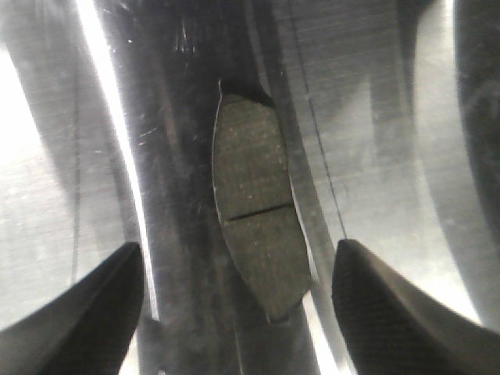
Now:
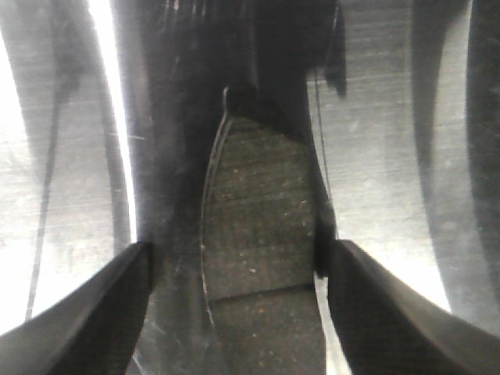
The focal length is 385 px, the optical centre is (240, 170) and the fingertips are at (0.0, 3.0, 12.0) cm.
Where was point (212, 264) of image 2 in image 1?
[222, 195]
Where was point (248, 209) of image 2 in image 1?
[242, 154]
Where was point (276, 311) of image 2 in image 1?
[269, 224]
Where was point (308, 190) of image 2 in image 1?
[280, 138]
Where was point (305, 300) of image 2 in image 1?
[288, 215]
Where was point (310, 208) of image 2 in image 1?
[283, 151]
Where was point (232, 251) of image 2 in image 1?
[234, 184]
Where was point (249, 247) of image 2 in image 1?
[245, 180]
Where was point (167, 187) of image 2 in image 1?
[187, 150]
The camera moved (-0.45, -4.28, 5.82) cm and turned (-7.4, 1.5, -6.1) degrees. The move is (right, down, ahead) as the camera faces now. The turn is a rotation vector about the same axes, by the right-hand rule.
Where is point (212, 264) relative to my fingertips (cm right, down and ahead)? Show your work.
Same point in image 1: (222, 195)
Lens distortion: small
Without the rotation = (222, 195) rotated by (7.4, -1.5, 6.1) degrees = (212, 143)
Disparity in y = 143 − 264 = -121 px
Pixels from centre = 143 − 170 = -27 px
Depth = (focal length × move down − pixels from centre × move ahead) ÷ disparity = (385 × (-4.28) − (-27) × 5.82) ÷ (-121) = (-1647.8 − (-157.14)) ÷ (-121) = -1490.66 ÷ (-121) = 12.3 cm
Right of the camera = (x − centre x) × depth ÷ focal length = (212 − 240) × 12.3 ÷ 385 = -0.9 cm
Down from the camera = (y − centre y) × depth ÷ focal length = (264 − 170) × 12.3 ÷ 385 = 3.0 cm
From the fingertips = (right, down, depth) − fingertips = (-0.9, 3.0, 12.3) − (0.0, 3.0, 12.0) = (-0.9, 0.0, 0.3) cm
Would closing now pinch that exact spot? yes
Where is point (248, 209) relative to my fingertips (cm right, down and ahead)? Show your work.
Same point in image 1: (242, 154)
Lens distortion: small
Without the rotation = (242, 154) rotated by (7.4, -1.5, 6.1) degrees = (236, 103)
Disparity in y = 103 − 209 = -106 px
Pixels from centre = 103 − 170 = -67 px
Depth = (focal length × move down − pixels from centre × move ahead) ÷ disparity = (385 × (-4.28) − (-67) × 5.82) ÷ (-106) = (-1647.8 − (-389.94)) ÷ (-106) = -1257.86 ÷ (-106) = 11.9 cm
Right of the camera = (x − centre x) × depth ÷ focal length = (248 − 240) × 11.9 ÷ 385 = 0.2 cm
Down from the camera = (y − centre y) × depth ÷ focal length = (209 − 170) × 11.9 ÷ 385 = 1.2 cm
From the fingertips = (right, down, depth) − fingertips = (0.2, 1.2, 11.9) − (0.0, 3.0, 12.0) = (0.2, -1.8, -0.1) cm
Would closing now pinch that exact spot? maybe
